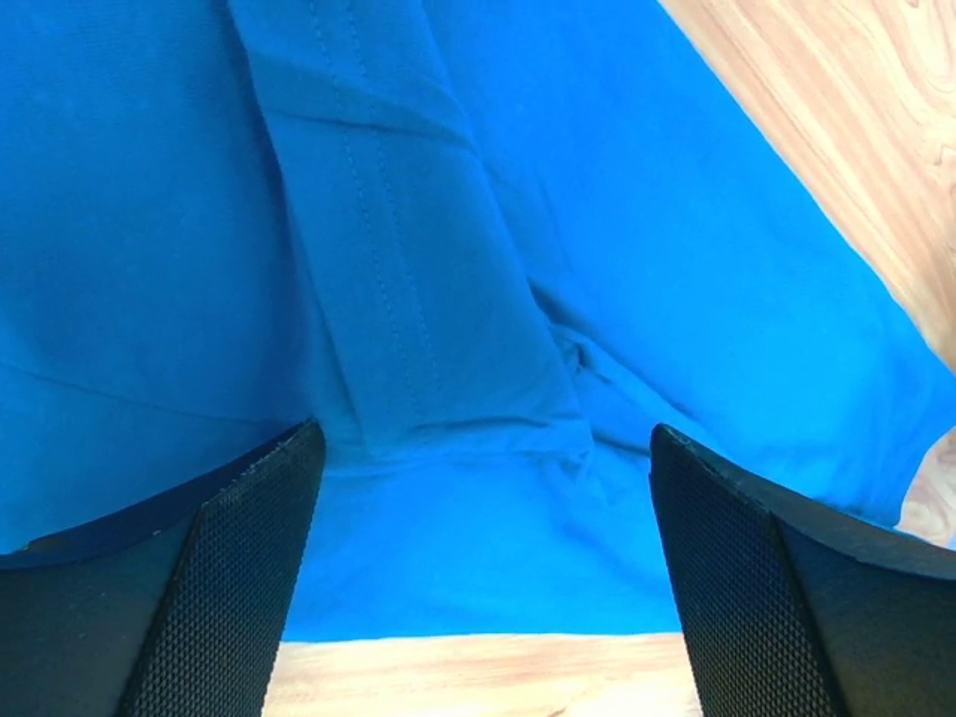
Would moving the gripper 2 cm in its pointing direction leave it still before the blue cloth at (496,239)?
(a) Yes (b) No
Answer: (a)
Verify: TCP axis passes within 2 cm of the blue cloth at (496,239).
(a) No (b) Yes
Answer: (a)
